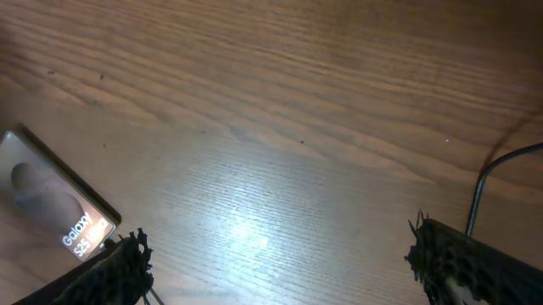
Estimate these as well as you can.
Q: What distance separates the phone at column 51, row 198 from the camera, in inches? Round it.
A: Roughly 13 in
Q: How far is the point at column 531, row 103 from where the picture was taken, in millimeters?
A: Roughly 244 mm
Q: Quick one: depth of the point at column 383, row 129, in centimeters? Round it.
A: Roughly 26 cm
